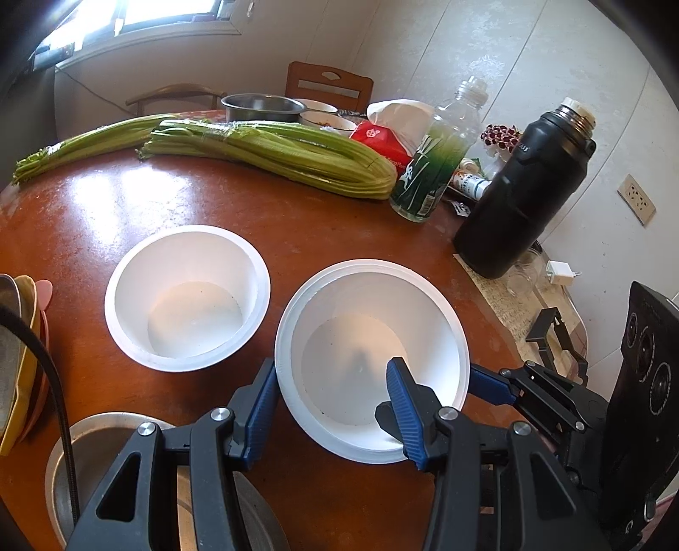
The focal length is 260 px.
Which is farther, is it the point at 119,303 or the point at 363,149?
the point at 363,149

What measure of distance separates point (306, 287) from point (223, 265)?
82 millimetres

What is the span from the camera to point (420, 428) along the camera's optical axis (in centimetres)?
7.3

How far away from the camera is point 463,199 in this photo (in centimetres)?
46.7

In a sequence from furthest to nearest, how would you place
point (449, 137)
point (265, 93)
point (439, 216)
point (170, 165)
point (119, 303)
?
point (265, 93) → point (439, 216) → point (170, 165) → point (449, 137) → point (119, 303)

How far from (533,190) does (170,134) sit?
0.507m

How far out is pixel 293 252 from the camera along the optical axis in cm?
25.2

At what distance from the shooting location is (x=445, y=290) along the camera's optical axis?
0.952ft

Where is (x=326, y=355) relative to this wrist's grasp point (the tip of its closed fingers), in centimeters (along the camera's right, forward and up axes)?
(-0.6, 2.6, -0.2)

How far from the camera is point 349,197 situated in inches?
13.71

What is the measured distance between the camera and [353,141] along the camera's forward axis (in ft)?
1.003

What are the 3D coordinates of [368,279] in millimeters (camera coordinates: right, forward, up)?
(18, 150, 10)

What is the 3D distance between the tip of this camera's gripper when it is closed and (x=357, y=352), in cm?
3.7

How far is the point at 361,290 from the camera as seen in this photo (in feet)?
0.511

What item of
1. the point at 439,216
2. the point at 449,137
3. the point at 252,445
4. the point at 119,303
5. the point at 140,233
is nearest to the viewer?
the point at 252,445

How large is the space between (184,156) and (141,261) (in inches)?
10.87

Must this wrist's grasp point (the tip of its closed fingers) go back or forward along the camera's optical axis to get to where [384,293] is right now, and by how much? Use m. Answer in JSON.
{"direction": "forward", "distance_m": 0.029}

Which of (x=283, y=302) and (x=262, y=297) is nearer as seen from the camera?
(x=262, y=297)

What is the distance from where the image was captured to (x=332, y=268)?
13.9 centimetres

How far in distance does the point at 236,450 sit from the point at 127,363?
0.142 meters

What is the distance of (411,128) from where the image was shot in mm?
348

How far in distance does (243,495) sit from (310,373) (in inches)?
3.16

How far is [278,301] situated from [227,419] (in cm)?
14.6

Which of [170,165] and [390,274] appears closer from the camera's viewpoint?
[390,274]

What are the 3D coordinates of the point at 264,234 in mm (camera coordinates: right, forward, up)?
(-75, 256, 64)

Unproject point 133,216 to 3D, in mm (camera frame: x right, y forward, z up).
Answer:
(-227, 216, 89)

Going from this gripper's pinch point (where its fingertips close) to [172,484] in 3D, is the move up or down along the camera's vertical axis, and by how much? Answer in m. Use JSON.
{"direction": "down", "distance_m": 0.028}
